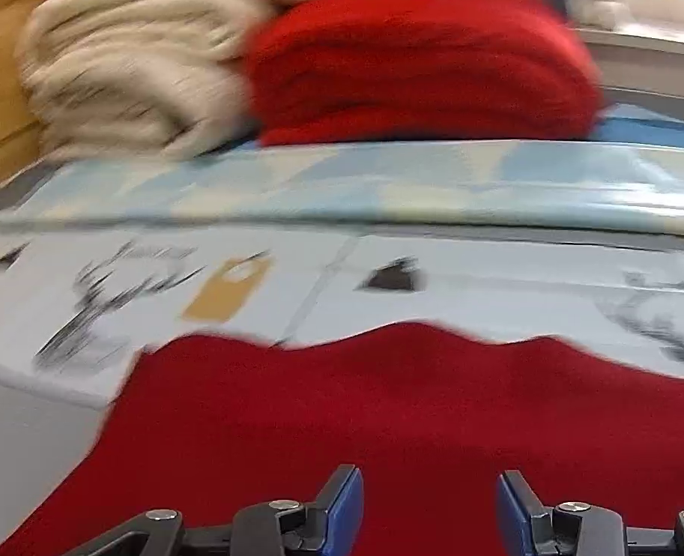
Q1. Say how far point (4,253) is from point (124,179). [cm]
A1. 25.7

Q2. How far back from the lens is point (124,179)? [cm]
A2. 94.8

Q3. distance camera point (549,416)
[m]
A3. 0.341

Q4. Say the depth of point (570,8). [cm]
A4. 91.3

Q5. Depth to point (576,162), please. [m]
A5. 0.745

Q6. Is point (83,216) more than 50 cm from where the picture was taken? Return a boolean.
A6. True

